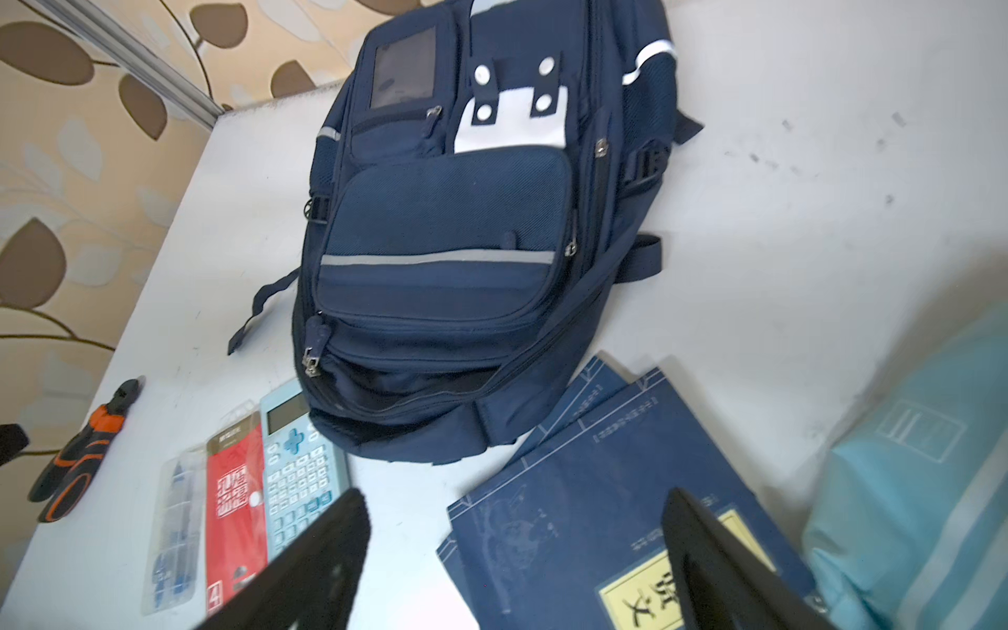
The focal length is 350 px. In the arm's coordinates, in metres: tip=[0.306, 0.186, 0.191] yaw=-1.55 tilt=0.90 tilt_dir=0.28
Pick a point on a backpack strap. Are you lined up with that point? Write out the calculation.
Backpack strap: at (274, 287)
Spot straight below the gripper: (587, 487)
Gap right in the image ≈ -0.342 m
Gap up in the image ≈ 0.190 m
Image right, in the arm's axes = (cos(yaw), sin(yaw)) = (cos(-1.55), sin(-1.55)) = (0.021, -1.000)
Image up, in the arm's axes = (-sin(yaw), cos(yaw)) = (1.000, 0.021)
Move = gap right × image right + gap up × image up = -0.342 × (0.021, -1.000) + 0.190 × (1.000, 0.021) = (0.183, 0.346) m
New position = tip + move = (0.306, 0.186) + (0.183, 0.346) = (0.489, 0.532) m
Distance to move = √(0.183² + 0.346²) = 0.391 m
Lined up (within 0.02 m)? 0.391 ≥ 0.02, so no
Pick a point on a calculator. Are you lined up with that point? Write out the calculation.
Calculator: at (306, 475)
Spot straight below the gripper: (587, 487)
Gap right in the image ≈ -0.245 m
Gap up in the image ≈ 0.004 m
Image right, in the arm's axes = (cos(yaw), sin(yaw)) = (cos(-1.55), sin(-1.55)) = (0.021, -1.000)
Image up, in the arm's axes = (-sin(yaw), cos(yaw)) = (1.000, 0.021)
Move = gap right × image right + gap up × image up = -0.245 × (0.021, -1.000) + 0.004 × (1.000, 0.021) = (-0.001, 0.245) m
New position = tip + move = (0.306, 0.186) + (-0.001, 0.245) = (0.305, 0.431) m
Distance to move = √((-0.001)² + 0.245²) = 0.245 m
Lined up (within 0.02 m)? 0.245 ≥ 0.02, so no
